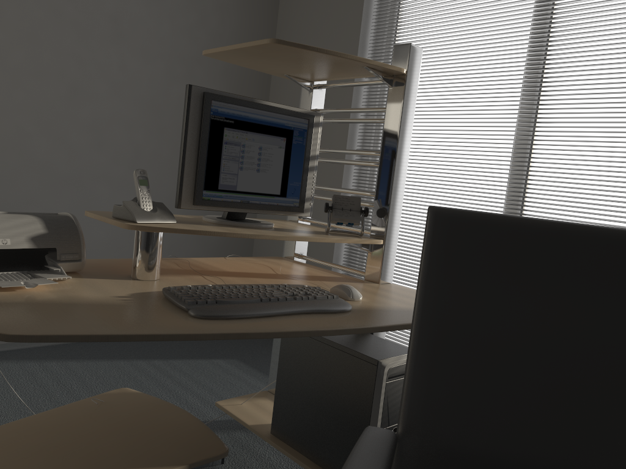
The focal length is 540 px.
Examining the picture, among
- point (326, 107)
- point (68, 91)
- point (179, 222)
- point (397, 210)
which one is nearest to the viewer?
point (179, 222)

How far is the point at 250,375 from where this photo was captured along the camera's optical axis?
2.88 m

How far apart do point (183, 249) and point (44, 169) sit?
3.17 ft

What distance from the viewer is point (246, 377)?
2.85 m

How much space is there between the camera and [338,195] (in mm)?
1908

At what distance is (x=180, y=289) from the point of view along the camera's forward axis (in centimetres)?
138

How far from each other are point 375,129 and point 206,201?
1682 mm

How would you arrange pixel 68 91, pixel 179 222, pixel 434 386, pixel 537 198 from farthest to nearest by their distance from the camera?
pixel 68 91 > pixel 537 198 > pixel 179 222 > pixel 434 386

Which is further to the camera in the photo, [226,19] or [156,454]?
[226,19]

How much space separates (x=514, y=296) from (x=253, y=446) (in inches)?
63.2

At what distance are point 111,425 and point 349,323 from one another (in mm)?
820

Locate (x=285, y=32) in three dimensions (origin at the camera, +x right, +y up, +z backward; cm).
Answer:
(-18, 136, -365)

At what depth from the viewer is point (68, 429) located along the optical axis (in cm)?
155

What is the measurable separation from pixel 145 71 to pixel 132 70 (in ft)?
0.26

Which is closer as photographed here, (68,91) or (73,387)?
(73,387)

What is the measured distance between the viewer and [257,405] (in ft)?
7.20

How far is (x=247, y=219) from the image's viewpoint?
193 cm

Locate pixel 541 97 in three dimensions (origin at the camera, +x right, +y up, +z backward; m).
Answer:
(1.08, 0.65, -2.56)

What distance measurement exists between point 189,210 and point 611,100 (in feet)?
7.90

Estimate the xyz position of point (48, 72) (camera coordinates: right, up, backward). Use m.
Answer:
(-1.37, 0.84, -2.80)

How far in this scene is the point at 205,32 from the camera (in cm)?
337

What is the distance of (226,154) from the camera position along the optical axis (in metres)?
1.71

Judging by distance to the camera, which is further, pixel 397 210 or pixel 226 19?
pixel 226 19
